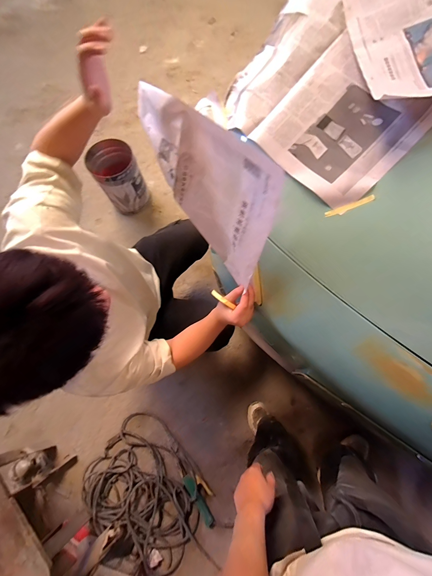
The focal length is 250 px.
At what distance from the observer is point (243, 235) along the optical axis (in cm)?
50.7

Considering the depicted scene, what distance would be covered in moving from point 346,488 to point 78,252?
2.795 feet

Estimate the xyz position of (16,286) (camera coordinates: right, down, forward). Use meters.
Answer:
(-0.241, -0.002, 0.299)

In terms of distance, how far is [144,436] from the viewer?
125.5cm

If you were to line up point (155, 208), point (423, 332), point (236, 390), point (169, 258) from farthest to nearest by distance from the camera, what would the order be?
point (155, 208), point (236, 390), point (169, 258), point (423, 332)

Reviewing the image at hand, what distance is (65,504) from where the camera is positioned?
1.210 m

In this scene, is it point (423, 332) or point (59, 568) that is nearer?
point (423, 332)

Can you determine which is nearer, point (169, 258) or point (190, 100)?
point (169, 258)

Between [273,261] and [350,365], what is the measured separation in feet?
0.916

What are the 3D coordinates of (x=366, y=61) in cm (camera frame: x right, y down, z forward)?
(28.7, -43.1, 47.1)

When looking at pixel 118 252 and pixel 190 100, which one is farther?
pixel 190 100

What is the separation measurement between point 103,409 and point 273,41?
164.1 centimetres

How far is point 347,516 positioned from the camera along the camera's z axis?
0.477m

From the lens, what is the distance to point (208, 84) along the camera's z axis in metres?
2.020

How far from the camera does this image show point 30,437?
1246 mm

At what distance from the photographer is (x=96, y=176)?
1.321 meters

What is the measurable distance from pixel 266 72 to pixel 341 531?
2.990 ft

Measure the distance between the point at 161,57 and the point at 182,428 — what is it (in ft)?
9.343

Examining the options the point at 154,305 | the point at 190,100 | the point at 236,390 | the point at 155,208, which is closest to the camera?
the point at 154,305

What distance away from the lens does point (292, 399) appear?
4.227 ft

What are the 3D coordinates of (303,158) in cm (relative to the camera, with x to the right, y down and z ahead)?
(18.1, -27.0, 51.6)

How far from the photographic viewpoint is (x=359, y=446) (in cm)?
112.6

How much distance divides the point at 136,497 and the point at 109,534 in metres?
0.159
